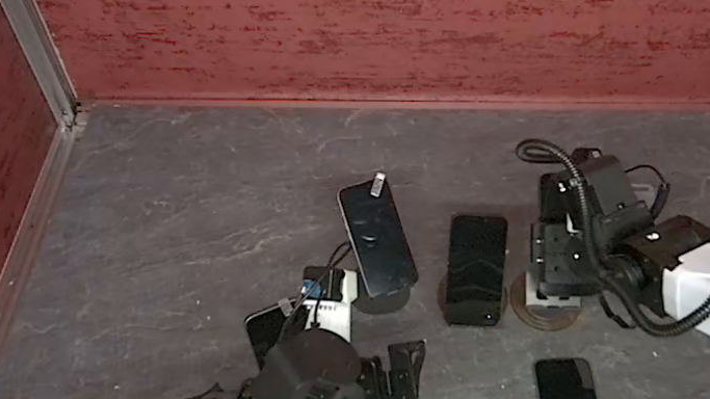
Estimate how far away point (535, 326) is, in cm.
98.2
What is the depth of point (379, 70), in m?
1.214
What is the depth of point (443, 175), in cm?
115.0
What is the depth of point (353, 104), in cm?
127.1
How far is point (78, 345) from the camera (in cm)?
96.4
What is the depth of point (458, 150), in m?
1.189
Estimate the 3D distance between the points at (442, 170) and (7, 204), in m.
0.643
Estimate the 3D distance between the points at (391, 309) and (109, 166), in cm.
50.2
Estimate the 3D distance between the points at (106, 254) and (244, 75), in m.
0.359
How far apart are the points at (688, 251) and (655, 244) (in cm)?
2.9
